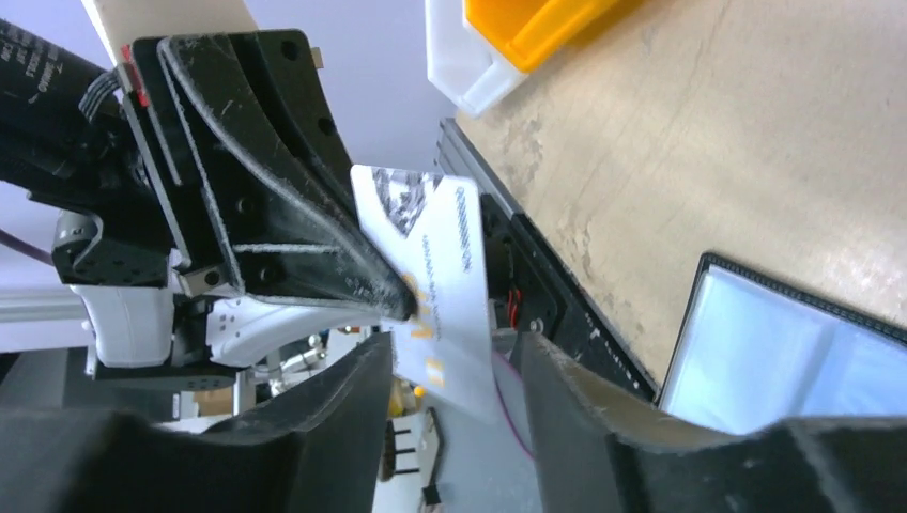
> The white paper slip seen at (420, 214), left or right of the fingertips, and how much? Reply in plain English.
To be in line with the white paper slip seen at (420, 214), the fingertips should slide 1.0 cm left.
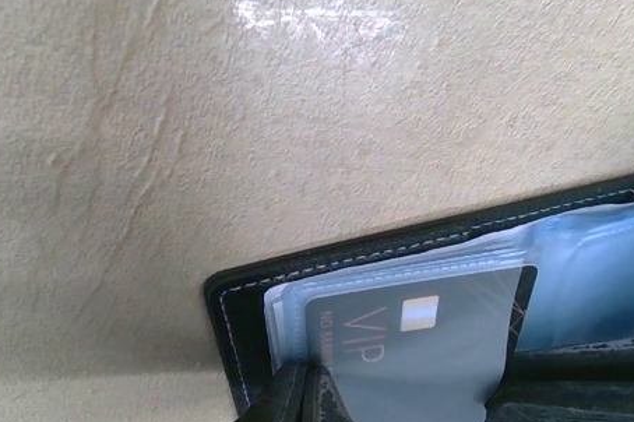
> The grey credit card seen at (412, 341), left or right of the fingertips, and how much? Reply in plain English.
To be in line with the grey credit card seen at (412, 341), the fingertips should slide 2.6 cm right.
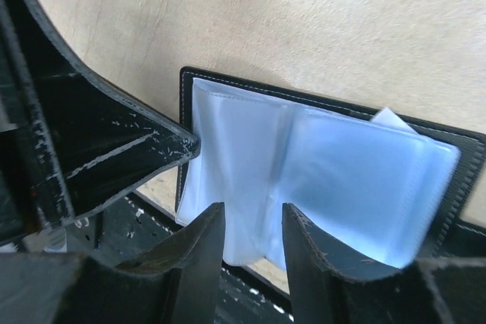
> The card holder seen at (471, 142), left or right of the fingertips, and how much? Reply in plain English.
To be in line with the card holder seen at (471, 142), the fingertips should slide 8.9 cm right.
